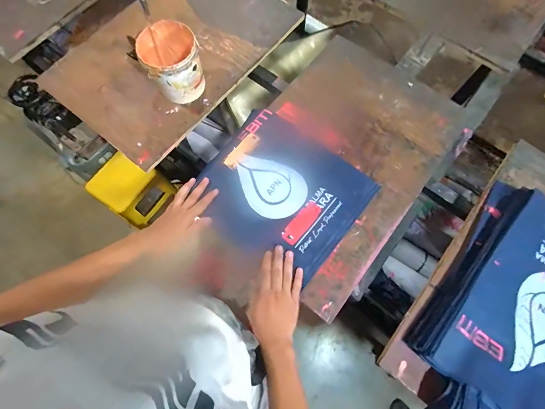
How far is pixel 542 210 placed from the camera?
56.2 centimetres

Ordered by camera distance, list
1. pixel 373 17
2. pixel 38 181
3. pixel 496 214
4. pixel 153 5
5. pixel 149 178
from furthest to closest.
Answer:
pixel 373 17, pixel 38 181, pixel 149 178, pixel 153 5, pixel 496 214

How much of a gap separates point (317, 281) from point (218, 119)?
3.467ft

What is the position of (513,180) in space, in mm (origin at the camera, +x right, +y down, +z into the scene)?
(534, -53, 636)

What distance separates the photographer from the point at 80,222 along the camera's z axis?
69.62 inches

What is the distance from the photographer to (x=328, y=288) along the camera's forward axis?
56.4 centimetres

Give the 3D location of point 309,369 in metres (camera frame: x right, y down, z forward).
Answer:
(0.166, 0.735, 1.283)

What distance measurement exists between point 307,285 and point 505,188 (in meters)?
0.499

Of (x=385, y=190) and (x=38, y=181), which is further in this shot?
(x=38, y=181)

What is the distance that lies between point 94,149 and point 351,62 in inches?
27.21

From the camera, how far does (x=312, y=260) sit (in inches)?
22.88

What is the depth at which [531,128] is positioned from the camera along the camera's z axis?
4.966 feet

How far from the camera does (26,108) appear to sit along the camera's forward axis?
1429 millimetres

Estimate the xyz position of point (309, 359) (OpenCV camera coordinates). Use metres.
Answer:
(0.166, 0.705, 1.302)

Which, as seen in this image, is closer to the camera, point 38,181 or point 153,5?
point 153,5

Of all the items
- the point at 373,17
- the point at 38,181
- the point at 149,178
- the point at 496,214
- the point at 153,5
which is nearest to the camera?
the point at 496,214

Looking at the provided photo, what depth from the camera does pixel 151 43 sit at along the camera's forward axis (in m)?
0.643

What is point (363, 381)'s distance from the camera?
123.2cm

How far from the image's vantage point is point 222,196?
0.627m

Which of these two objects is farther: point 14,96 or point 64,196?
point 64,196

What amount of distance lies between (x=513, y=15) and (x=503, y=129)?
1.011 meters

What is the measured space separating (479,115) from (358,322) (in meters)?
0.906

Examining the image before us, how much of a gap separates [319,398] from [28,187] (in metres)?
1.897
